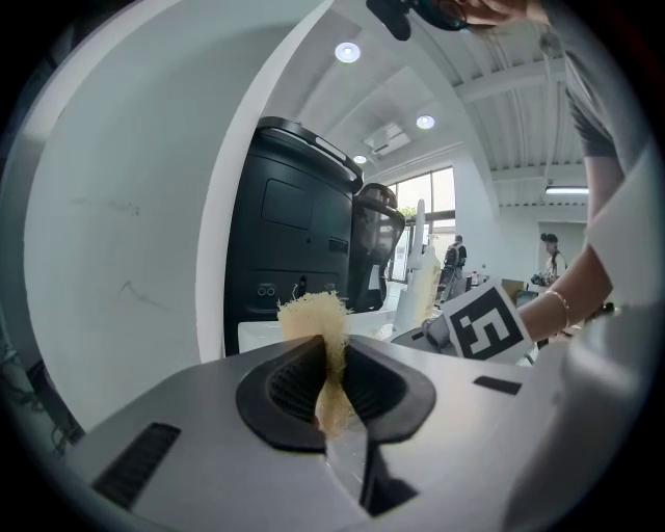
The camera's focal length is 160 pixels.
### I need to know: is point column 445, row 245 over 800 centimeters from the camera?
no

### Next, the distance between point column 283, row 243 and the sponge at pixel column 317, row 317.
Somewhere around 36.1 centimeters.

### What's the distance from my viewpoint to point column 390, row 203?
87.3 centimeters or so.

### Distance of point column 445, row 245 relative to point column 323, row 251?
It's about 473.5 centimeters.

